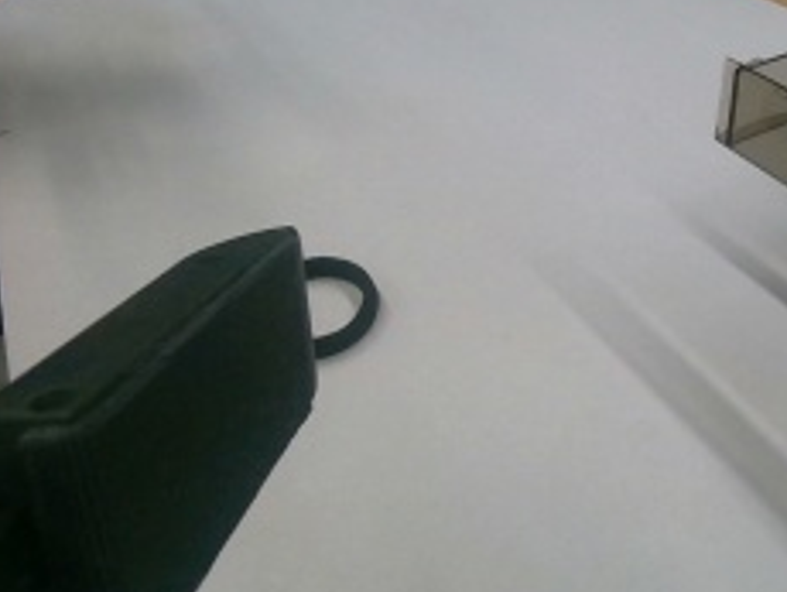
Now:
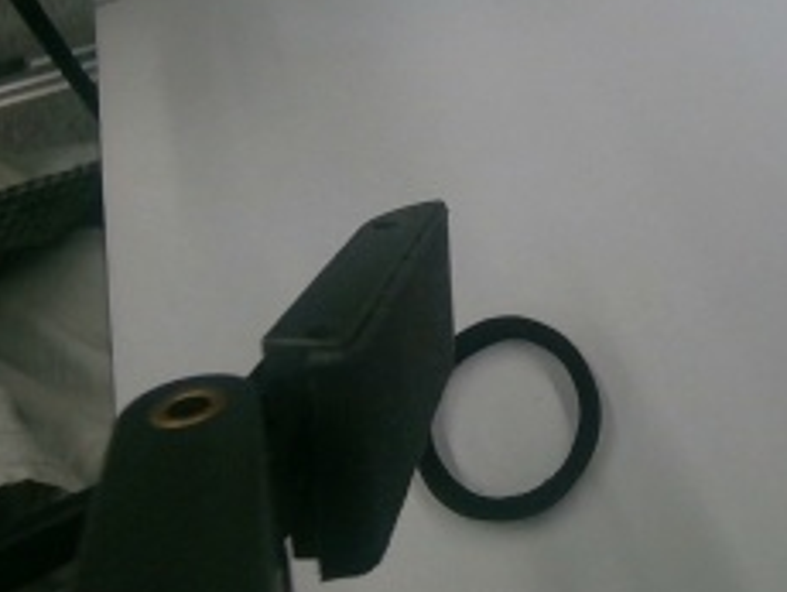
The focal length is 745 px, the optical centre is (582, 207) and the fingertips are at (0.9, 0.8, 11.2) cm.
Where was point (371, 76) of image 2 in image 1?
[218, 163]
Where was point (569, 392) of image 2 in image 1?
[356, 295]
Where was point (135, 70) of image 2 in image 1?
[24, 171]
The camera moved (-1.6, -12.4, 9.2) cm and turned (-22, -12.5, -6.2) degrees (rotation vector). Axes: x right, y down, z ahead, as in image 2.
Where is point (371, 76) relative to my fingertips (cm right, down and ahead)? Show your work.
Same point in image 1: (218, 163)
Lens distortion: small
Without the rotation = (218, 163) rotated by (22, 12.5, 6.2) degrees = (399, -164)
Shift in y = -164 - 76 = -240 px
Pixels from centre = -164 - 207 = -371 px
Depth = (focal length * move down - pixels from centre * move ahead) / shift = (745 * (-12.4) - (-371) * 9.2) / (-240) = (-9238 - (-3413.2)) / (-240) = -5824.8 / (-240) = 24.3 cm
Right of the camera = (x - centre x) * depth / focal length = (371 - 582) * 24.3 / 745 = -6.9 cm
Down from the camera = (y - centre y) * depth / focal length = (76 - 207) * 24.3 / 745 = -4.3 cm
From the fingertips = (right, down, depth) - fingertips = (-6.9, -4.3, 24.3) - (0.9, 0.8, 11.2) = (-7.8, -5.1, 13.1) cm
Between the fingers? no
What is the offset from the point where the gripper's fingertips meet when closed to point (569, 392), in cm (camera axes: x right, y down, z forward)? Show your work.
Same point in image 1: (356, 295)
Lens distortion: small
Without the rotation = (356, 295) rotated by (22, 12.5, 6.2) degrees = (530, -11)
Shift in y = -11 - 392 = -403 px
Pixels from centre = -11 - 207 = -218 px
Depth = (focal length * move down - pixels from centre * move ahead) / shift = (745 * (-12.4) - (-218) * 9.2) / (-403) = (-9238 - (-2005.6)) / (-403) = -7232.4 / (-403) = 17.9 cm
Right of the camera = (x - centre x) * depth / focal length = (569 - 582) * 17.9 / 745 = -0.3 cm
Down from the camera = (y - centre y) * depth / focal length = (392 - 207) * 17.9 / 745 = 4.4 cm
From the fingertips = (right, down, depth) - fingertips = (-0.3, 4.4, 17.9) - (0.9, 0.8, 11.2) = (-1.2, 3.6, 6.7) cm
Between the fingers? no
